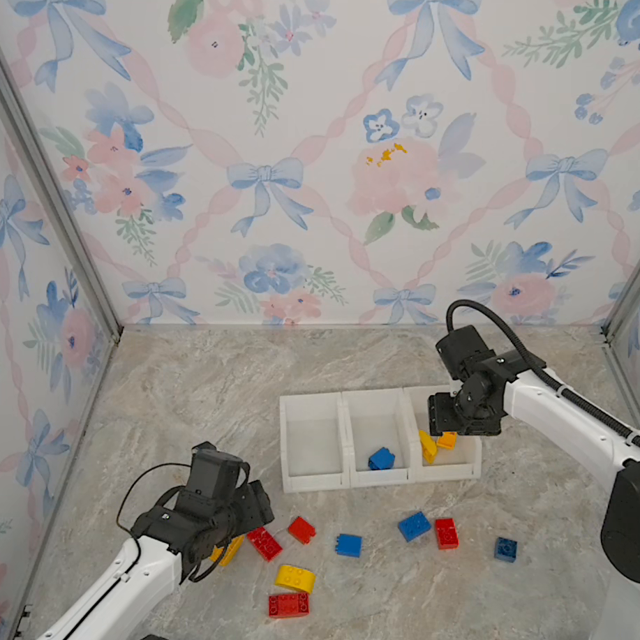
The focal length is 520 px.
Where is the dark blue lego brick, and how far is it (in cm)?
(506, 550), 87.9 cm
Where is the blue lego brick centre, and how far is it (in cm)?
(346, 545), 90.8 cm
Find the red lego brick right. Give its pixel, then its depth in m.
(447, 539), 0.897 m
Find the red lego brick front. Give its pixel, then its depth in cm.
(283, 604), 82.5 cm
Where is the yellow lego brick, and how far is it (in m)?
(303, 579), 0.855 m
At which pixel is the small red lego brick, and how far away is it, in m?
(302, 530), 0.918 m
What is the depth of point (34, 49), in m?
0.813
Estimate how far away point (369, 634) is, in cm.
81.2
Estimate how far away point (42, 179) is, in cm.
94.1
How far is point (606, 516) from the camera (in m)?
0.533
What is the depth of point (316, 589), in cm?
85.9
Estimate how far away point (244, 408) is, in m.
1.088
